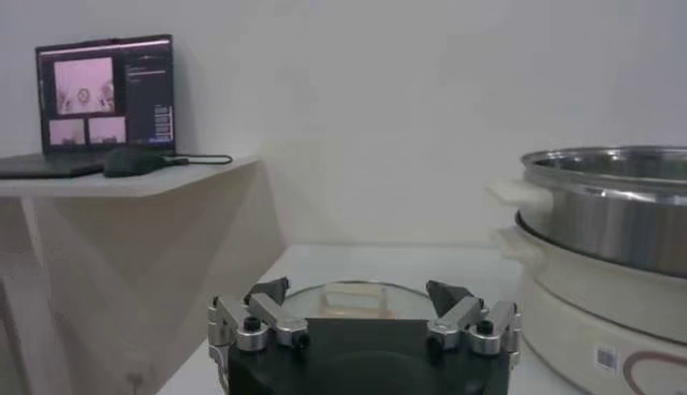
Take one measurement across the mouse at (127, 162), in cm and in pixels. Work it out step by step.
True span ~ 9.9 cm
Edge pixels: (104, 162), (167, 162)
Span in the image = 167 - 104 = 63 px
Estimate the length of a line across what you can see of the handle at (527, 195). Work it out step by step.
True span ~ 7.0 cm
Edge pixels: (488, 186), (552, 201)
Span in the image = sqrt((552 - 488)**2 + (201 - 186)**2) = 66 px
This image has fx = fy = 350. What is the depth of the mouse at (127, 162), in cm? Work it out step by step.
Distance = focal length * true span / span in the image = 350 * 9.9 / 63 = 55.0 cm
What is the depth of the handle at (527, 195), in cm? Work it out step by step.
Distance = focal length * true span / span in the image = 350 * 7.0 / 66 = 37.1 cm
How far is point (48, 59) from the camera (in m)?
0.82
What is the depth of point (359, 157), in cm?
74.4
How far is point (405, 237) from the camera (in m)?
0.75
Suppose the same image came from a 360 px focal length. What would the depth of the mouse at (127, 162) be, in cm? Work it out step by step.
Distance = focal length * true span / span in the image = 360 * 9.9 / 63 = 56.6 cm
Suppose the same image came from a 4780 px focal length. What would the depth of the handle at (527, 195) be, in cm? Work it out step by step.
Distance = focal length * true span / span in the image = 4780 * 7.0 / 66 = 507.0 cm
